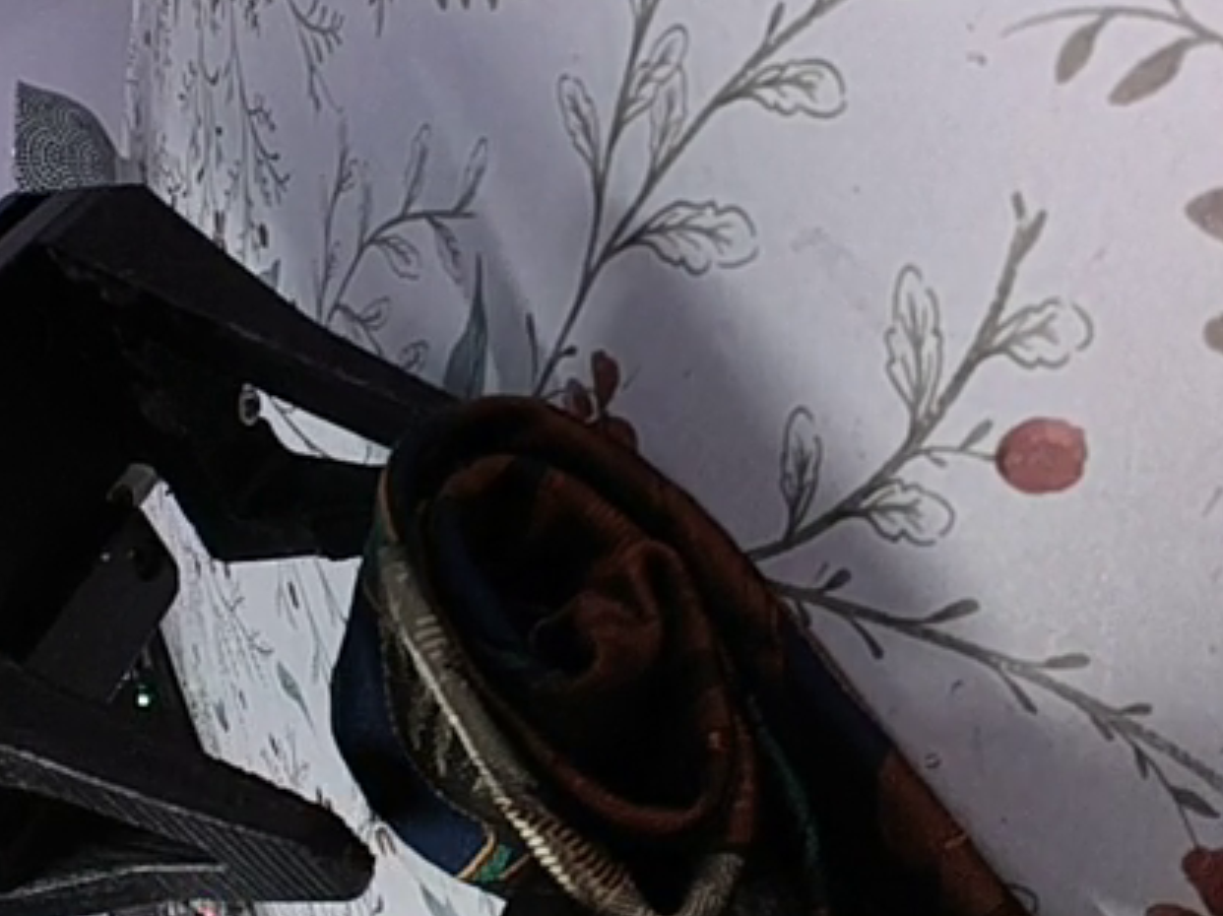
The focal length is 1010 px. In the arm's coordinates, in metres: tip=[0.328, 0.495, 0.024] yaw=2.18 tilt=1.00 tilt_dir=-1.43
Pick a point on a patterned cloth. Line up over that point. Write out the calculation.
Patterned cloth: at (586, 707)
Going straight down, the gripper lands at: (738, 818)
Gap right in the image ≈ 0.007 m (as if seen from straight overhead; perspective puts the point's pixel left of the landing spot)
Gap up in the image ≈ 0.022 m
Image right, in the arm's axes = (cos(yaw), sin(yaw)) = (cos(2.18), sin(2.18)) = (-0.572, 0.820)
Image up, in the arm's axes = (-sin(yaw), cos(yaw)) = (-0.820, -0.572)
Move = gap right * image right + gap up * image up = 0.007 * (-0.572, 0.820) + 0.022 * (-0.820, -0.572) = (-0.022, -0.007) m
Target = tip + move = (0.328, 0.495) + (-0.022, -0.007) = (0.306, 0.488) m
Length of the move = sqrt((-0.022)^2 + (-0.007)^2) = 0.023 m
Lined up to begin with (within 0.02 m)? 0.023 >= 0.02, so no
